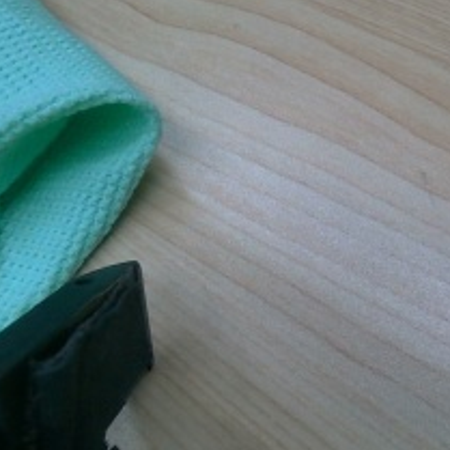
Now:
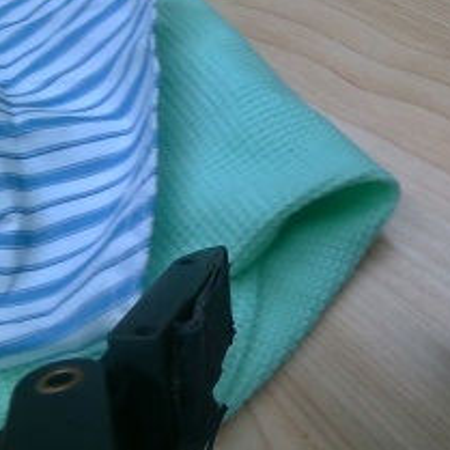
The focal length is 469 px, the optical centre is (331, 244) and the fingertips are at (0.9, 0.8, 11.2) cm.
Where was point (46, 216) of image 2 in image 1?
out of view
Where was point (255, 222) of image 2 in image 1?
out of view
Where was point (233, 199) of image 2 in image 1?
out of view
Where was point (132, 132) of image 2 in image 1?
out of view
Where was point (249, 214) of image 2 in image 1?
out of view
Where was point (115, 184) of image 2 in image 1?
out of view
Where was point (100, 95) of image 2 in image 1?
out of view
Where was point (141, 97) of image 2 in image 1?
out of view
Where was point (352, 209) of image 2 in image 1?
[106, 145]
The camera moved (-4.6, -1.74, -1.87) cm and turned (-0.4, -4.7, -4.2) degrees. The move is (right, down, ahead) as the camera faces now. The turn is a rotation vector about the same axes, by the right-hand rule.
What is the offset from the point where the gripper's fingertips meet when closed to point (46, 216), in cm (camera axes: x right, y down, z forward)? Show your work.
In image 1: out of view, so can't triangulate
Depth by eye ~ 12.5 cm
Right of the camera = (x - centre x) * depth / focal length = (46 - 331) * 12.5 / 469 = -7.6 cm
Down from the camera = (y - centre y) * depth / focal length = (216 - 244) * 12.5 / 469 = -0.7 cm
Offset = (right, down, depth) - fingertips = (-7.6, -0.7, 12.5) - (0.9, 0.8, 11.2) = (-8.5, -1.5, 1.3) cm
Would the fingertips close on that exact spot? no
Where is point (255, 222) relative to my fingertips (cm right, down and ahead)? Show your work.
In image 1: out of view, so can't triangulate
Depth by eye ~ 11.8 cm
Right of the camera = (x - centre x) * depth / focal length = (255 - 331) * 11.8 / 469 = -1.9 cm
Down from the camera = (y - centre y) * depth / focal length = (222 - 244) * 11.8 / 469 = -0.6 cm
Offset = (right, down, depth) - fingertips = (-1.9, -0.6, 11.8) - (0.9, 0.8, 11.2) = (-2.8, -1.4, 0.6) cm
Would the fingertips close on that exact spot? maybe
